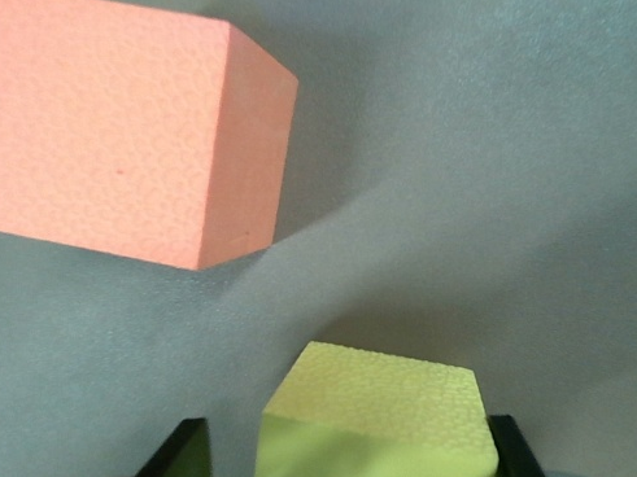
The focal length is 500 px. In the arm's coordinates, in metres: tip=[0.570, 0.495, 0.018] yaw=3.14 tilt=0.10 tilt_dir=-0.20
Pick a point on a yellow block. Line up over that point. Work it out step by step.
Yellow block: pixel (378, 458)
Spot straight below the gripper: (350, 425)
Gap right in the image ~ 0.013 m
Gap up in the image ~ 0.011 m (measured in the arm's xy plane; from this camera angle, the point appears below the landing spot)
Image right, in the arm's axes = (cos(yaw), sin(yaw)) = (cos(3.14), sin(3.14)) = (-1.000, 0.002)
Image up, in the arm's axes = (-sin(yaw), cos(yaw)) = (-0.002, -1.000)
Move = gap right * image right + gap up * image up = 0.013 * (-1.000, 0.002) + 0.011 * (-0.002, -1.000) = (-0.013, -0.011) m
Target = tip + move = (0.570, 0.495) + (-0.013, -0.011) = (0.557, 0.484) m
Distance to move = sqrt((-0.013)**2 + (-0.011)**2) = 0.017 m
Lined up to begin with (within 0.02 m)? 0.017 < 0.02, so yes
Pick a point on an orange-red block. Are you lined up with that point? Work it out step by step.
Orange-red block: pixel (134, 123)
Spot straight below the gripper: (350, 425)
Gap right in the image ~ -0.040 m
Gap up in the image ~ 0.091 m
Image right, in the arm's axes = (cos(yaw), sin(yaw)) = (cos(3.14), sin(3.14)) = (-1.000, 0.002)
Image up, in the arm's axes = (-sin(yaw), cos(yaw)) = (-0.002, -1.000)
Move = gap right * image right + gap up * image up = -0.040 * (-1.000, 0.002) + 0.091 * (-0.002, -1.000) = (0.040, -0.091) m
Target = tip + move = (0.570, 0.495) + (0.040, -0.091) = (0.610, 0.404) m
Distance to move = sqrt(0.040**2 + (-0.091)**2) = 0.099 m
Lined up (within 0.02 m)? 0.099 >= 0.02, so no
